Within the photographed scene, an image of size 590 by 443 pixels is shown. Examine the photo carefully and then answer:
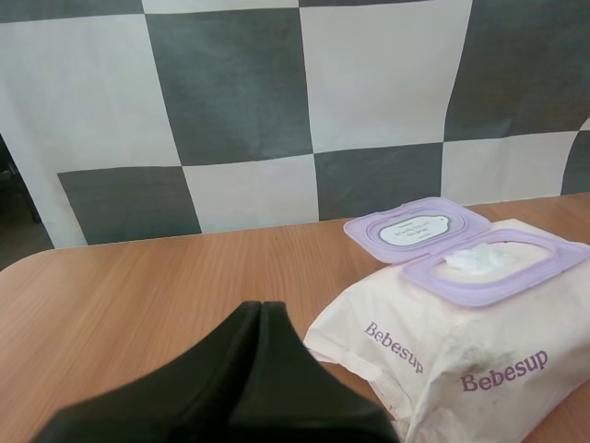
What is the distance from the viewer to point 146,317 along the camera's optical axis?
33.6 centimetres

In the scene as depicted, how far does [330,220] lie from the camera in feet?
1.51

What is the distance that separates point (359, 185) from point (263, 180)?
11.9 cm

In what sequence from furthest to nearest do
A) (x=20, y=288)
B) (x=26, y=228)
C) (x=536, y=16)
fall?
(x=26, y=228)
(x=20, y=288)
(x=536, y=16)

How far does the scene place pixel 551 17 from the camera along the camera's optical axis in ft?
1.07

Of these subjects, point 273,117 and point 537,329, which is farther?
point 273,117

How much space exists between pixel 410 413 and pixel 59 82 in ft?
1.47

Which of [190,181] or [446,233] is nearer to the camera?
[446,233]

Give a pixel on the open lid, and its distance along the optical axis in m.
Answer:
[414, 230], 0.296 m

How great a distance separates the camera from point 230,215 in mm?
457

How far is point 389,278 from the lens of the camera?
9.76 inches

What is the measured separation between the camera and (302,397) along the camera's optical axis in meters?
0.06

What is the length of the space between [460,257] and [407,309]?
0.180 feet

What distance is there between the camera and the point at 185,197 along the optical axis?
44.5 cm

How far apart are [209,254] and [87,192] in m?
0.18

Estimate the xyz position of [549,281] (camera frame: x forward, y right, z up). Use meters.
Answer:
(0.218, 0.152, -0.038)

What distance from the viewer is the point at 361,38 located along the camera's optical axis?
0.35 meters

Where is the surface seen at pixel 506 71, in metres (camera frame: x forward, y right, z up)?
(0.363, 0.209, 0.152)
